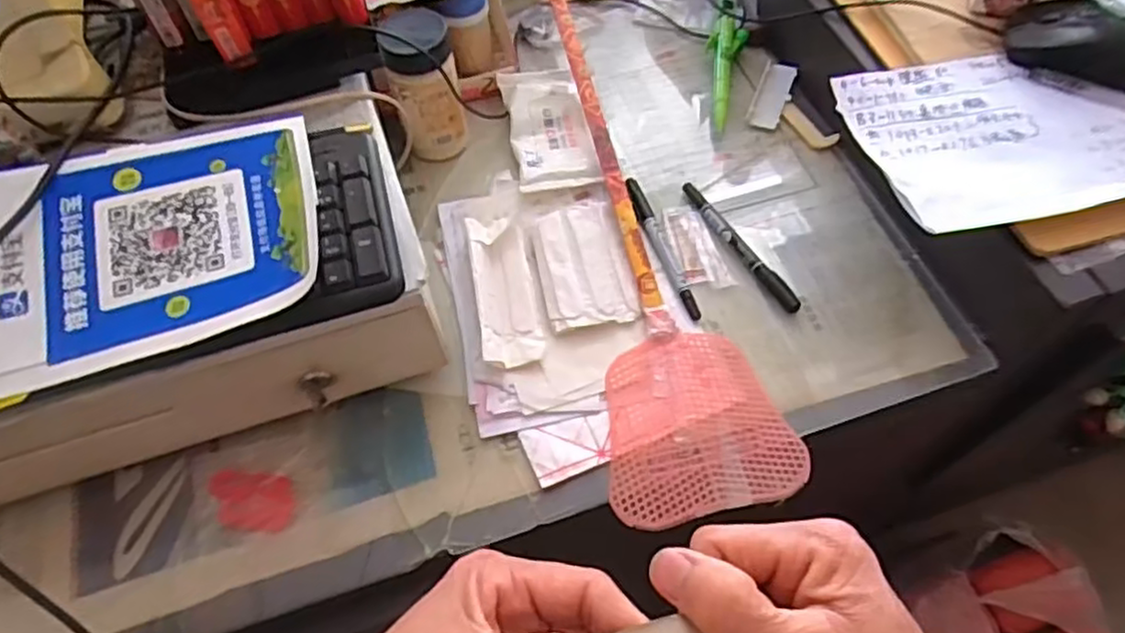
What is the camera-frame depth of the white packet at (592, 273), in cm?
53.8
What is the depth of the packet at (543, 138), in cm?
61.1
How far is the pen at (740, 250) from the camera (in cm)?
55.3
